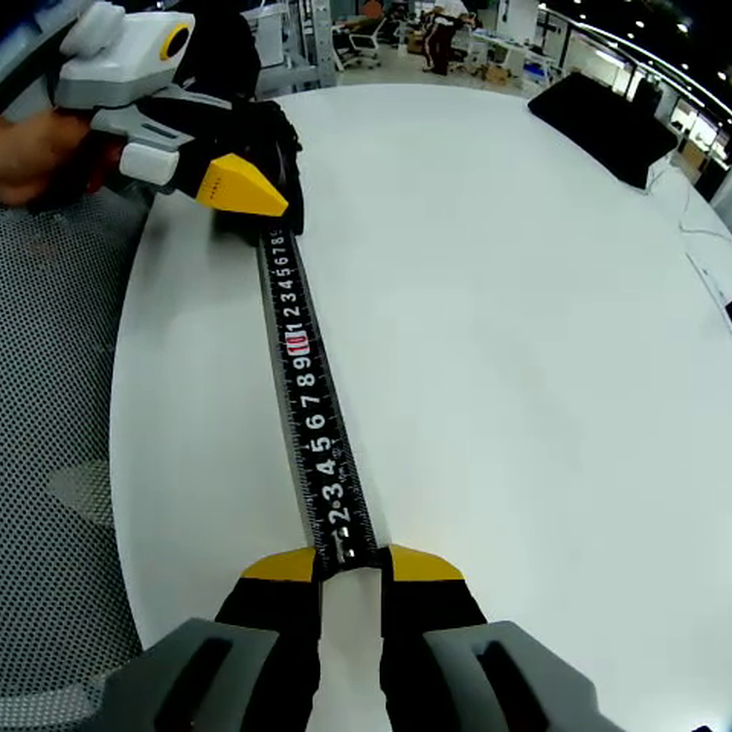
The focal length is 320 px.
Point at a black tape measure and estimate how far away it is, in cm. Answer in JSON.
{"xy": [324, 465], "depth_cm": 12.0}
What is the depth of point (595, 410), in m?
0.144
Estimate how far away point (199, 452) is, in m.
0.144
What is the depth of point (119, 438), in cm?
14.8
